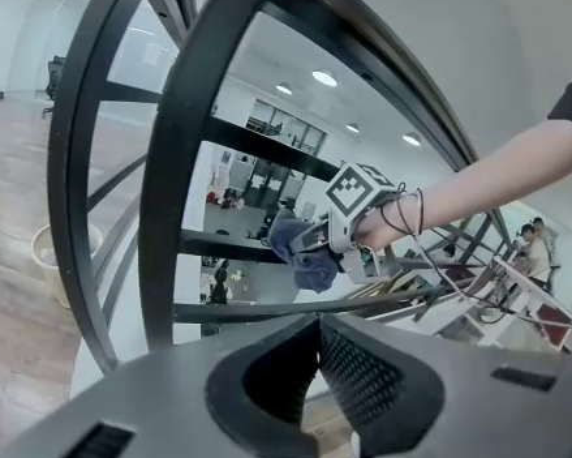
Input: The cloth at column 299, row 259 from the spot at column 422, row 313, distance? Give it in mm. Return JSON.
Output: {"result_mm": 1430}
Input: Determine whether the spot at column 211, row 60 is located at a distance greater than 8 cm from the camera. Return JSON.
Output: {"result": true}
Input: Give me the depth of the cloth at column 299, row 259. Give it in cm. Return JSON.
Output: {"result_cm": 32.0}
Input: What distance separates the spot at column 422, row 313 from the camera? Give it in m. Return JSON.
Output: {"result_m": 1.191}
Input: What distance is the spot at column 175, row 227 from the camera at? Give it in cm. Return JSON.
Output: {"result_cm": 26.5}
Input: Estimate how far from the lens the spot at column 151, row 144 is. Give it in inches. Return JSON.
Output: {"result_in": 8.0}
